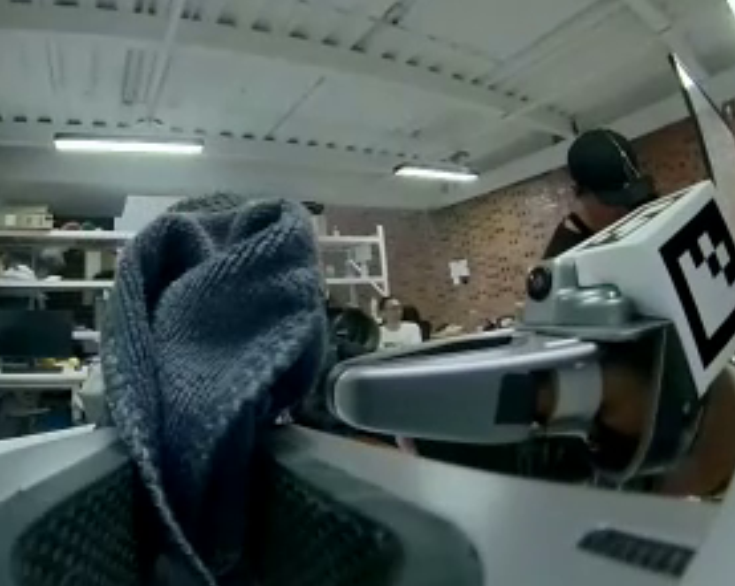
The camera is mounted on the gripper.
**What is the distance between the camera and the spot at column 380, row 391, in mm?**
162 mm.

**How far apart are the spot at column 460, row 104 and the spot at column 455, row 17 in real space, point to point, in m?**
0.956 m.

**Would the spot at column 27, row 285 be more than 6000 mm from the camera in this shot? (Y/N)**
N.

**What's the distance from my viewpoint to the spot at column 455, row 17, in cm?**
238.0 cm.

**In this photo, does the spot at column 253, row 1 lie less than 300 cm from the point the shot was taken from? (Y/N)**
Y.

